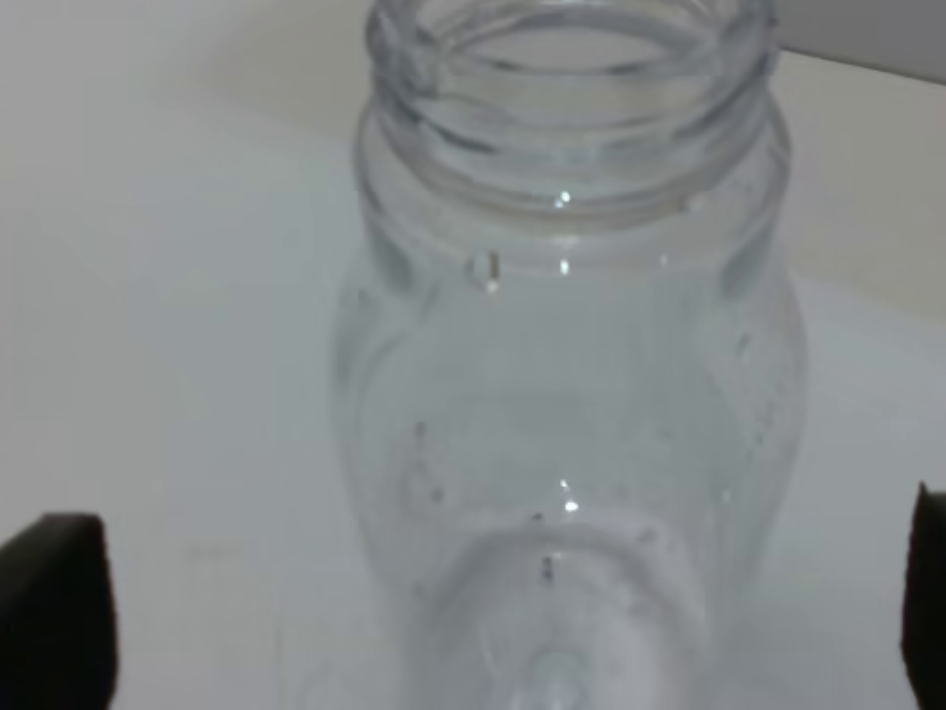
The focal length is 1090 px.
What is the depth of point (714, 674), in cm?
22.9
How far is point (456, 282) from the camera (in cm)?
30.7
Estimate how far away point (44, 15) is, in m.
0.41
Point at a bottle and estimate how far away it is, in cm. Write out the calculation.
Location: (572, 350)
Edges: (343, 297), (791, 297)
Size in the image = 791 - 343 = 448 px
Physical size ≈ 12.4 cm
Depth = focal length × physical size / size in the image = 1090 × 12.4 / 448 = 30.2 cm
